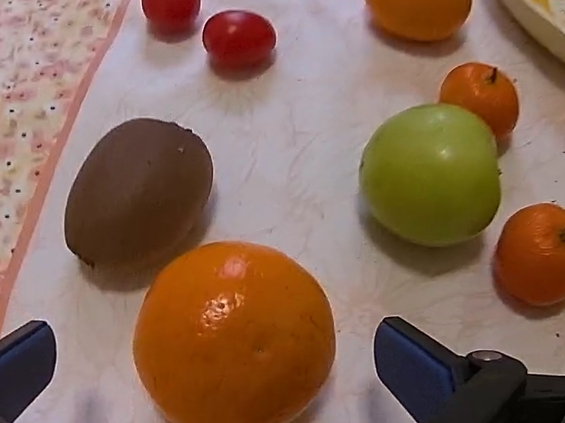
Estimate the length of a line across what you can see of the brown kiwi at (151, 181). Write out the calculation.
Real size: about 6.3 cm
Endpoints: (99, 271), (183, 126)
Size in the image = sqrt((183 - 99)^2 + (271 - 126)^2) = 168 px
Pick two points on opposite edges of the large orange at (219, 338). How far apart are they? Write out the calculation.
Real size: about 5.9 cm
Endpoints: (136, 322), (333, 362)
Size in the image = sqrt((333 - 136)^2 + (362 - 322)^2) = 201 px
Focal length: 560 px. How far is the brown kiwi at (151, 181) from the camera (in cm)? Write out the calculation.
Distance from the camera = focal length * real size / size in the image = 560 * 6.3 / 168 = 21.0 cm
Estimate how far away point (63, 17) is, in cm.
30.7
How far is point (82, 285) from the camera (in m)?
0.210
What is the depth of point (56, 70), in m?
0.277
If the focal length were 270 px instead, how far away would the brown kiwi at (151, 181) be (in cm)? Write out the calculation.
Distance from the camera = focal length * real size / size in the image = 270 * 6.3 / 168 = 10.1 cm
